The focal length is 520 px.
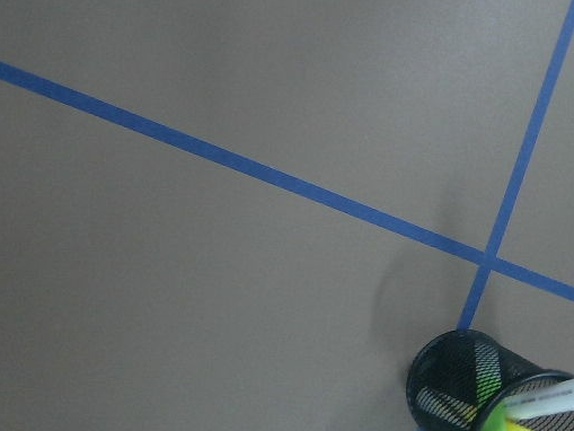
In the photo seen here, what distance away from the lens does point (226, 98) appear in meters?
0.343

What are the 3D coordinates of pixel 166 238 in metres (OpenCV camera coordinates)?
(-0.078, 0.015, 0.343)

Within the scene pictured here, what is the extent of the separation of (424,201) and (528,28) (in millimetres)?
149

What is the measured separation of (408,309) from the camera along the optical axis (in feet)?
1.223

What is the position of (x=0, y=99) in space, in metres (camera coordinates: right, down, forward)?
(-0.173, -0.070, 0.321)

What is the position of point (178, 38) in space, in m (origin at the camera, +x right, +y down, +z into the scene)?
(-0.069, -0.113, 0.336)

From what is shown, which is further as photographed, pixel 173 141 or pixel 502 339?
pixel 502 339

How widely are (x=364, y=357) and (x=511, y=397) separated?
9.8 centimetres

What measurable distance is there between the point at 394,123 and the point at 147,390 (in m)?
0.244

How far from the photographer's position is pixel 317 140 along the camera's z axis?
0.355 metres

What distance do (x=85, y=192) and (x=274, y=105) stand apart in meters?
0.133

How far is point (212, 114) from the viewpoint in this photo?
34.2 cm

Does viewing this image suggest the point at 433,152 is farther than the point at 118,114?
Yes

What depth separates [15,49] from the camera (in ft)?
1.053

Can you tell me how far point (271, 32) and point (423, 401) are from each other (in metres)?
0.269

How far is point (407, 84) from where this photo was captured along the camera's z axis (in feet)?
1.189

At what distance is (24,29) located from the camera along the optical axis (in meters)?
0.321

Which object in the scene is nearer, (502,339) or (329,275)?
(329,275)

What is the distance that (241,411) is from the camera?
0.358 metres

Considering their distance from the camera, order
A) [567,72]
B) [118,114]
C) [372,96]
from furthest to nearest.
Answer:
[567,72]
[372,96]
[118,114]

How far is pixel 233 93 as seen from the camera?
34.4 cm

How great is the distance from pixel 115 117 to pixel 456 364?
0.902 feet

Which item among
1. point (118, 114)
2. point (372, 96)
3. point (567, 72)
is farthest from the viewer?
point (567, 72)
